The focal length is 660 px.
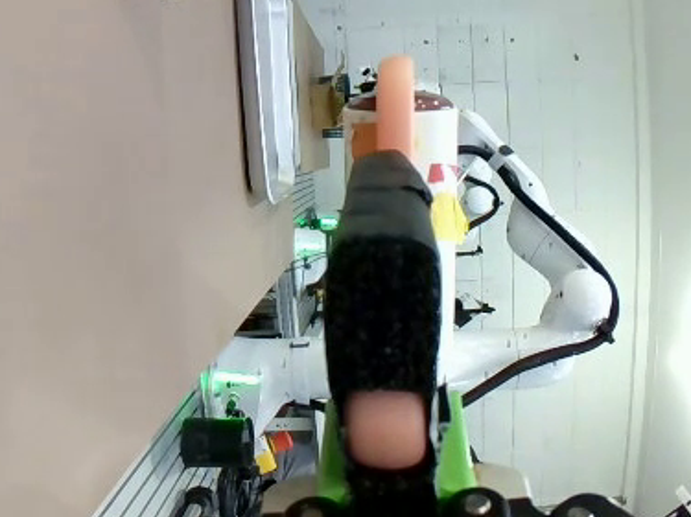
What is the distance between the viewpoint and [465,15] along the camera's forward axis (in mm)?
3599

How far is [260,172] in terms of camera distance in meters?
0.900

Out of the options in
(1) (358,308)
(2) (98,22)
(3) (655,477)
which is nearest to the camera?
(1) (358,308)

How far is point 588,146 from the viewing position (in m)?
3.664

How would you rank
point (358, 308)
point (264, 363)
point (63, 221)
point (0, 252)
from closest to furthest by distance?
point (358, 308) → point (0, 252) → point (63, 221) → point (264, 363)

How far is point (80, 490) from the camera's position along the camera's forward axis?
1.174 feet

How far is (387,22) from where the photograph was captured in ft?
11.970

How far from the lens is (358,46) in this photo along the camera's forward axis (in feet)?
12.113

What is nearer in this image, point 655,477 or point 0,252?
point 0,252

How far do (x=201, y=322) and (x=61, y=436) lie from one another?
0.990 feet

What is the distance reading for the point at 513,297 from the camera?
3686 millimetres

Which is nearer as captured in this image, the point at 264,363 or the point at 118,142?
the point at 118,142

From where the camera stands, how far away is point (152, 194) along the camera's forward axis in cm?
51.4

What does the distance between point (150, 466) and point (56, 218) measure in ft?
1.843

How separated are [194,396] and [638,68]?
3478 millimetres

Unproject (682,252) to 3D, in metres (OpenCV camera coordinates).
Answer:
(1.814, -0.033, 3.264)

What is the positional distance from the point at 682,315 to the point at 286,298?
2158mm

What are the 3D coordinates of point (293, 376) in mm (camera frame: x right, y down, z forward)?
(-91, 206, 1145)

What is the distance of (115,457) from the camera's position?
0.413m

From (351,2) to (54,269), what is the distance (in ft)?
11.881

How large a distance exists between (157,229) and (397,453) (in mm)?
455

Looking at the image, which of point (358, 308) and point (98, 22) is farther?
point (98, 22)

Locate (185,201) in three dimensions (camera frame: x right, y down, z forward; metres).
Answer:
(-0.149, -0.053, 0.604)
